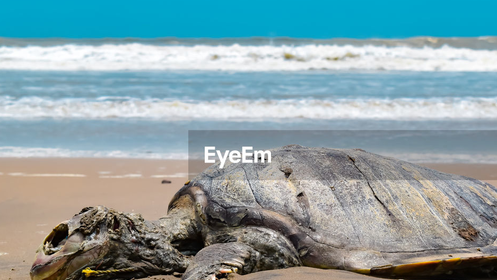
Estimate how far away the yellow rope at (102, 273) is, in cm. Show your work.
Endpoints: (81, 271), (138, 270)
True span ≈ 32.7 cm
Span in the image = sqrt((138 - 81)^2 + (271 - 270)^2) = 57 px
Focal length ≈ 570 px
Distance = focal length * true span / span in the image = 570 * 32.7 / 57 = 327.0 cm
